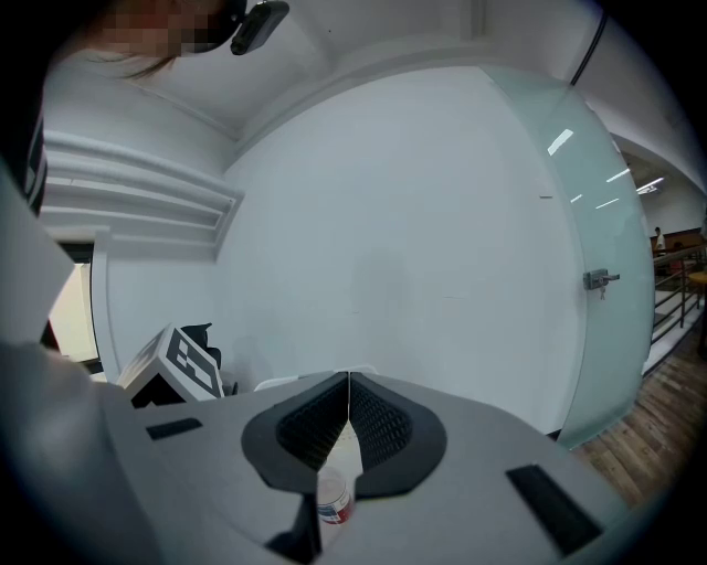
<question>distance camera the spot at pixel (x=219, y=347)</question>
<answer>128.3 cm</answer>
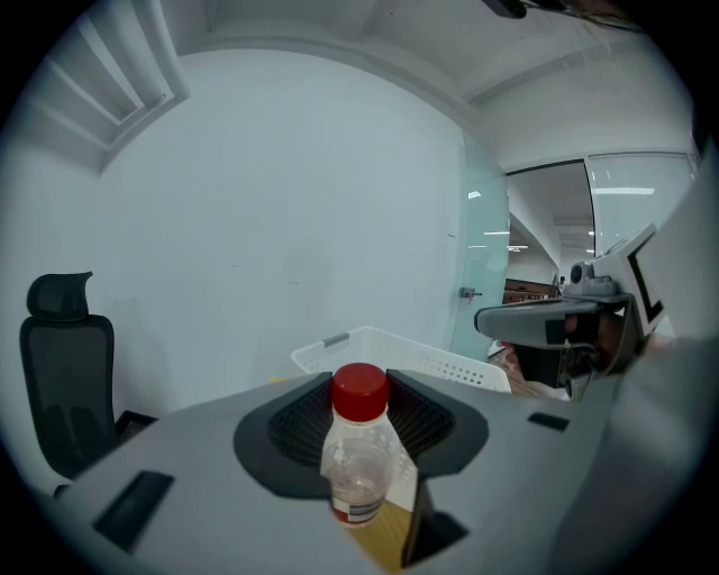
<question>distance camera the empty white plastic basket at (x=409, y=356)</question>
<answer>39.2 cm</answer>
